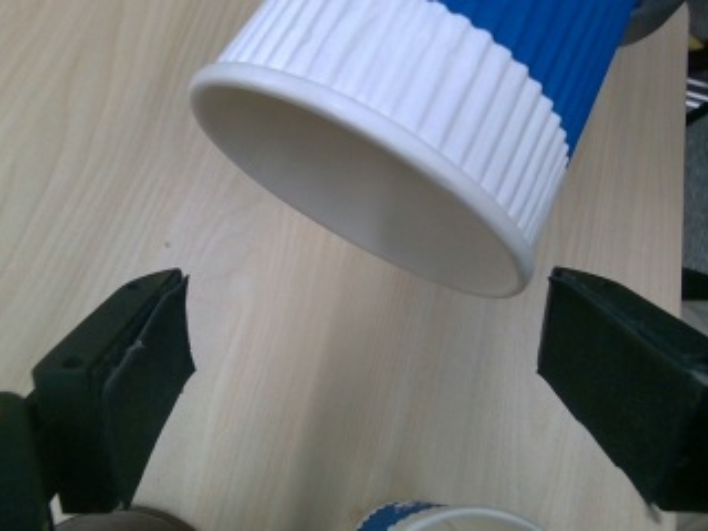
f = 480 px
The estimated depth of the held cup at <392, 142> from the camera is 0.07 m.
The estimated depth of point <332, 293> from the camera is 0.25 m.
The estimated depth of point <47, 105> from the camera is 0.26 m.
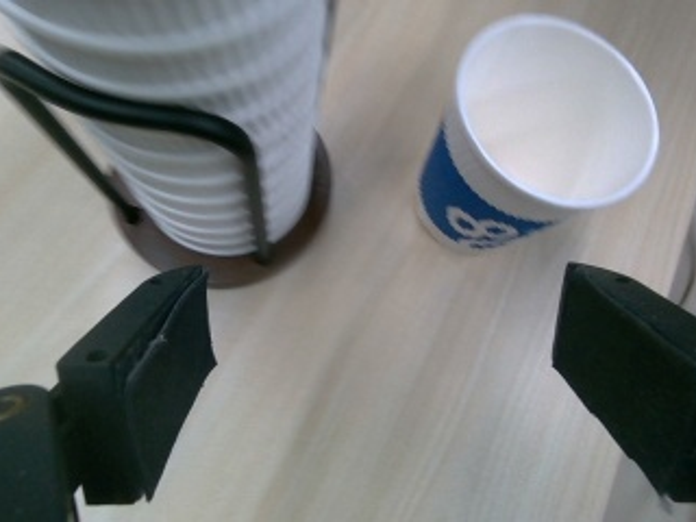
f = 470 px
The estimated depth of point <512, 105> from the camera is 0.21 m.
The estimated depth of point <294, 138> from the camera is 0.15 m.
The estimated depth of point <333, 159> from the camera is 0.25 m.
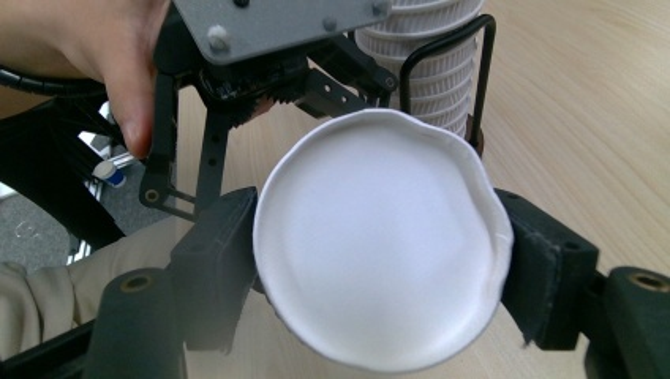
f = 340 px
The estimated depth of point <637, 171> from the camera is 0.26 m.
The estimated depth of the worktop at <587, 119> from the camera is 0.29 m.
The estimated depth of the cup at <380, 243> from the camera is 0.07 m.
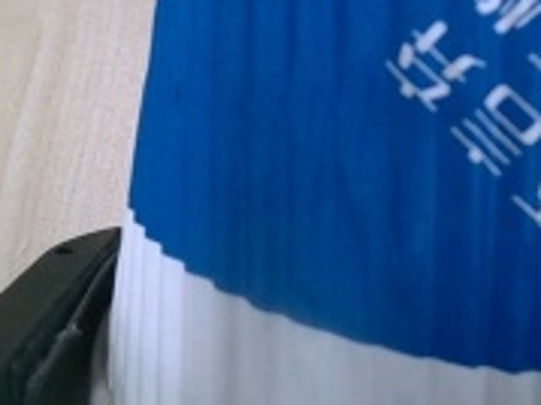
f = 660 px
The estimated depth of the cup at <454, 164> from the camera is 0.05 m.
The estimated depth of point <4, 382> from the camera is 0.06 m.
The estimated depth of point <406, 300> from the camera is 0.05 m.
